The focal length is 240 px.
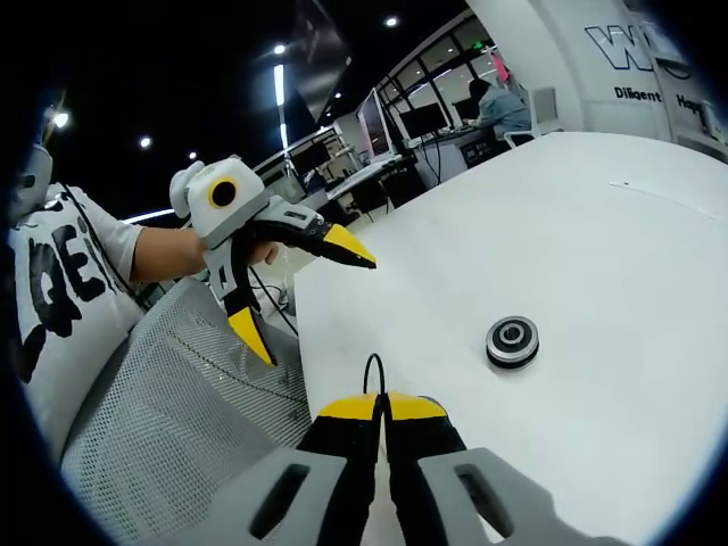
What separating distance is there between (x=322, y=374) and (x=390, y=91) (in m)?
4.789

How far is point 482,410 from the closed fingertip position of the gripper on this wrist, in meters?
0.078

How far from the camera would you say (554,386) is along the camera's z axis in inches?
4.71

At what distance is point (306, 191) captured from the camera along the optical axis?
357.2 centimetres

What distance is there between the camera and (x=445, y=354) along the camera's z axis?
196 millimetres

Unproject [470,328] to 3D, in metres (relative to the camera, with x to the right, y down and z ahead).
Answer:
(0.087, 0.044, 0.204)

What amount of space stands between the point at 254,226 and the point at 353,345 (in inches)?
6.50

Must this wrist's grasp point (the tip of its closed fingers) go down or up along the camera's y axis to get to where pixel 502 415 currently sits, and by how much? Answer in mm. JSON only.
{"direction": "down", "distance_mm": 30}

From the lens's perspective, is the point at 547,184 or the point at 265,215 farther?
the point at 547,184

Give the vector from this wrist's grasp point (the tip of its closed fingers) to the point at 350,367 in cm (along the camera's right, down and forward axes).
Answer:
(-2.9, 3.0, 11.1)

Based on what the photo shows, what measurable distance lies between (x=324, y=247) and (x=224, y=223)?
9.5cm

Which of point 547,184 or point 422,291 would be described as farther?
point 547,184

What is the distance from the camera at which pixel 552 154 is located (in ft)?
1.526

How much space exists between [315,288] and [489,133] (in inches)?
81.03

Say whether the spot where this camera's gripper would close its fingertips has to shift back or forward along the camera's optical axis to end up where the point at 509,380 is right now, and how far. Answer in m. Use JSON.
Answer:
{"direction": "forward", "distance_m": 0.019}

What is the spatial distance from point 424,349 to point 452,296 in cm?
7.2

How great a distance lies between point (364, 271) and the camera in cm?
40.3

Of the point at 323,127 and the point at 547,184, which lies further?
the point at 323,127

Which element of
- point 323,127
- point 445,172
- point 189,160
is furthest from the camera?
point 323,127

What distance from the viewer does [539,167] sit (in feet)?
1.397

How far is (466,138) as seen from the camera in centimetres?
169.3

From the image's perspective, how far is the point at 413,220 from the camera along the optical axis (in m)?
0.495

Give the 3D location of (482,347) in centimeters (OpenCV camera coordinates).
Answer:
(9.0, 5.7, 18.1)

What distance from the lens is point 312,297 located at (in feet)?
1.378

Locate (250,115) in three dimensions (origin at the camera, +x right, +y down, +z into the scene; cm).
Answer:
(-201.6, -265.6, 283.7)

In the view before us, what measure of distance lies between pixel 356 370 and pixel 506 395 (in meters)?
0.146

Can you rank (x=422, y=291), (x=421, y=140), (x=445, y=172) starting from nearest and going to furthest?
(x=422, y=291)
(x=445, y=172)
(x=421, y=140)
